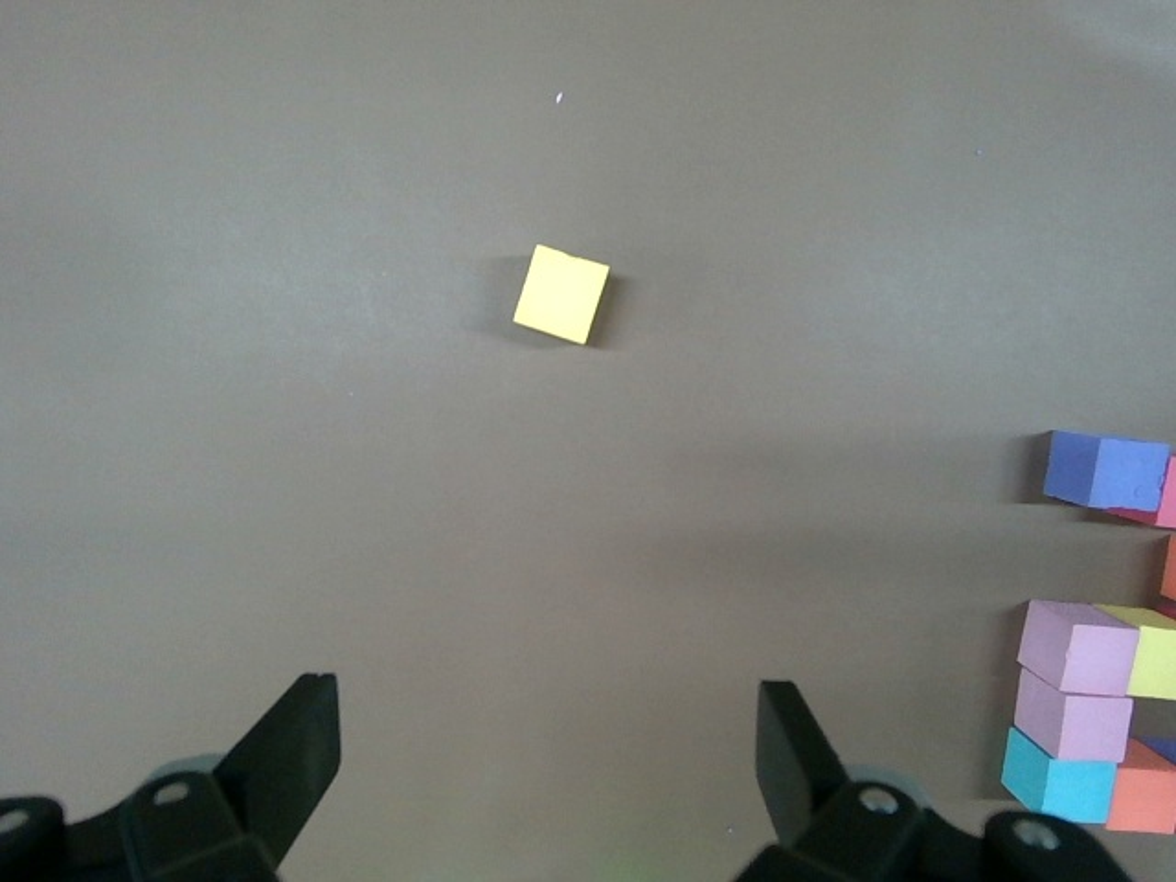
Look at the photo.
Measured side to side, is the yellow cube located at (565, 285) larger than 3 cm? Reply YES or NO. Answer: YES
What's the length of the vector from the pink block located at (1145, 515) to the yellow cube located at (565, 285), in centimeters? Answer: 52.9
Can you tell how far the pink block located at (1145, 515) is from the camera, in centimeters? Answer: 60.2
